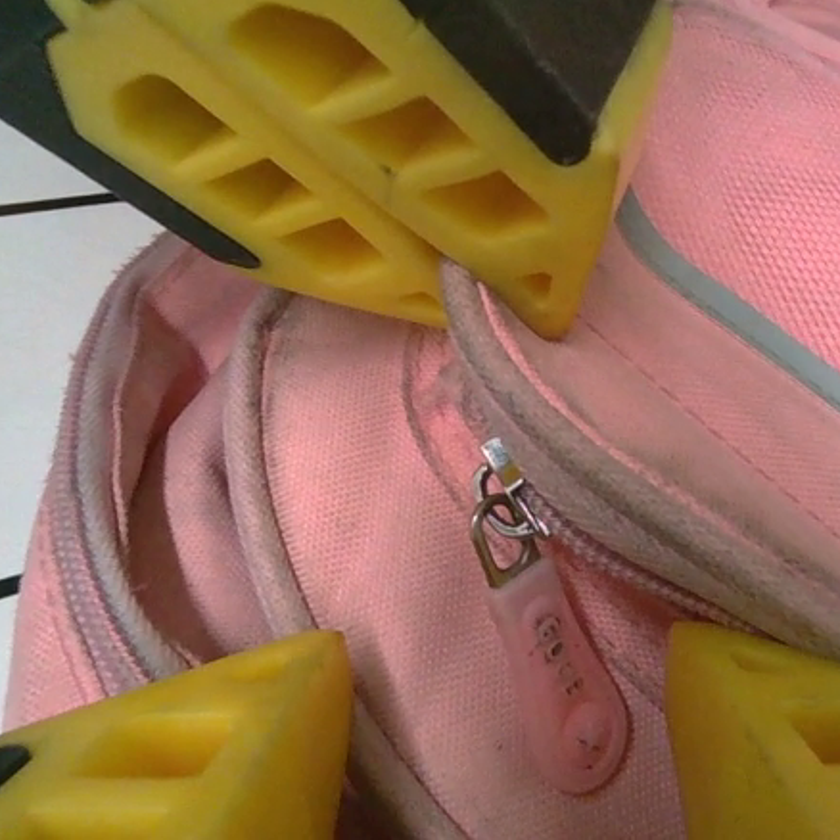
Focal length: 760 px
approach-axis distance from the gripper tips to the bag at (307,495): 1.7 centimetres.
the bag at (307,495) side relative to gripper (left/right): Left.
